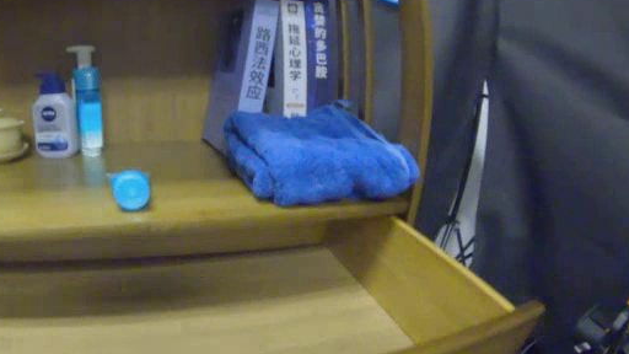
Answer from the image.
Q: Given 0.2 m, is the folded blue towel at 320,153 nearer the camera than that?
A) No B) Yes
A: A) No
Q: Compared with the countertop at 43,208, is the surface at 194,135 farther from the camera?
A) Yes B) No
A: A) Yes
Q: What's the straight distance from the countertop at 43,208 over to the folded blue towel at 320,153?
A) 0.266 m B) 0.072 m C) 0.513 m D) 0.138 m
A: A) 0.266 m
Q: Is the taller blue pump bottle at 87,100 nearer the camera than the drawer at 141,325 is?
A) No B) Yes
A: A) No
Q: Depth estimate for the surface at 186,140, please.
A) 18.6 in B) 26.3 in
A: B) 26.3 in
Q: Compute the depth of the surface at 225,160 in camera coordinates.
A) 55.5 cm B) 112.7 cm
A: A) 55.5 cm
